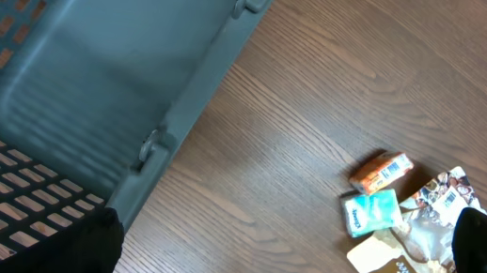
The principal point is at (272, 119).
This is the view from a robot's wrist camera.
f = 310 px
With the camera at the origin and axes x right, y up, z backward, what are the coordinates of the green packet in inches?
(5.5, -5.1, -16.7)
